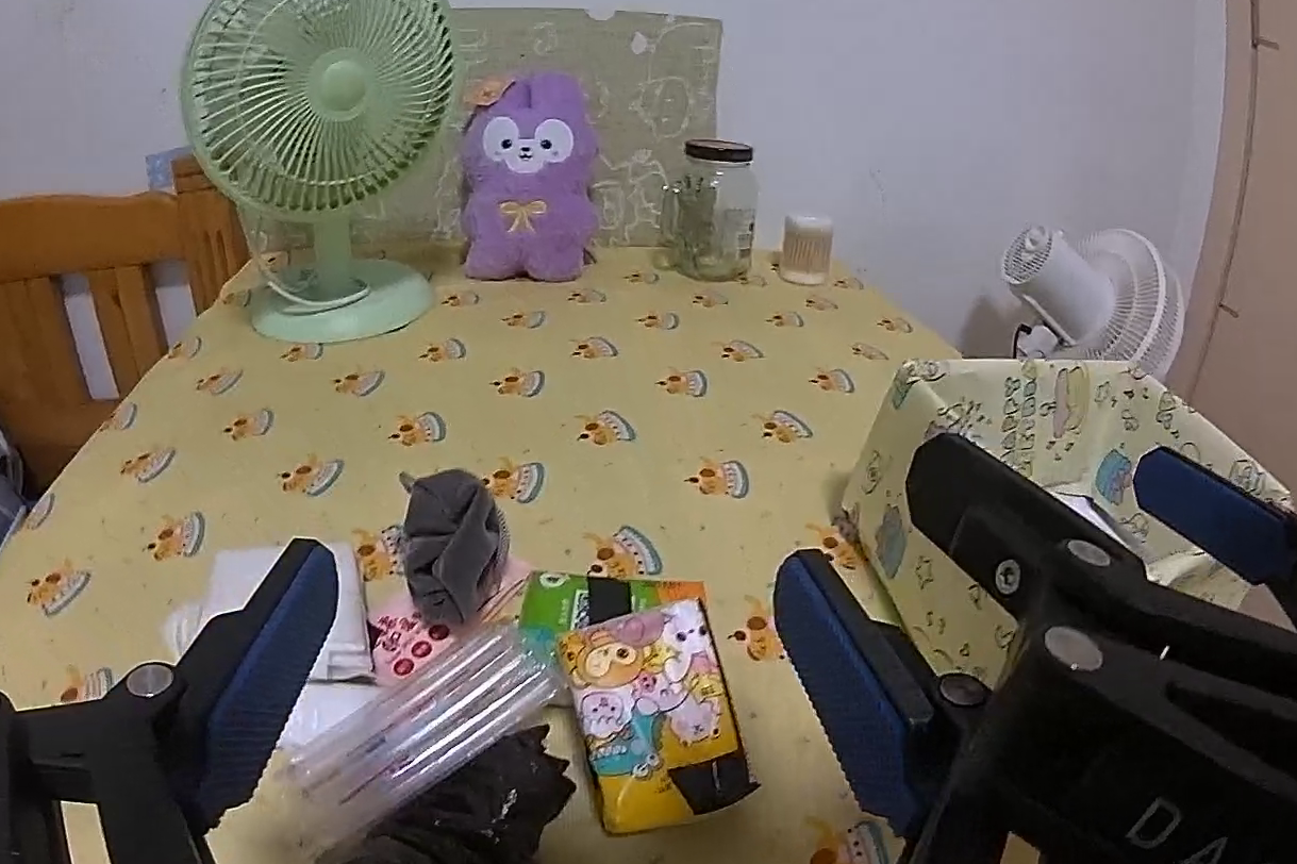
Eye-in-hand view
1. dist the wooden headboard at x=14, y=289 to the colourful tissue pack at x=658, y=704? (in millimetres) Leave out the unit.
931
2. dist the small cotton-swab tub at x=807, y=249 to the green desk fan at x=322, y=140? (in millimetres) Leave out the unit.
489
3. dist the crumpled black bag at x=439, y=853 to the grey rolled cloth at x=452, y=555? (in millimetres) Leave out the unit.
112
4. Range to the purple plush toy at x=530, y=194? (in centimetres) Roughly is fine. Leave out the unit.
61
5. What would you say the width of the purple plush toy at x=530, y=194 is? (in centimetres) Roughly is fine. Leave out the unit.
13
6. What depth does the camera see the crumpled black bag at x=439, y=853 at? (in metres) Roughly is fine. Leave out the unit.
0.14
